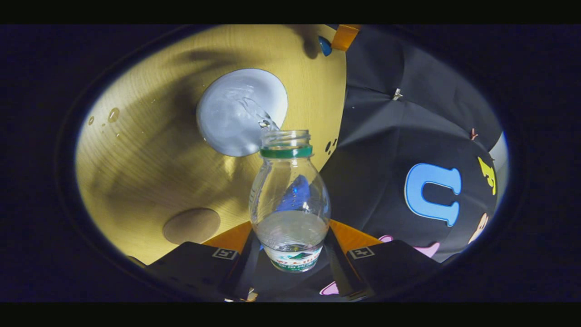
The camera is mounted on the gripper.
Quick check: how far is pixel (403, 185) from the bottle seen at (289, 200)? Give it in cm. It's about 54.1 centimeters.
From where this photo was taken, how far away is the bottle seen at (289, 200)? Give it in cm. Depth: 9.2 centimeters.
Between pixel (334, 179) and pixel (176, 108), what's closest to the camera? Pixel (176, 108), by the look of it.
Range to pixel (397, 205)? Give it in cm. About 41.5 centimeters.
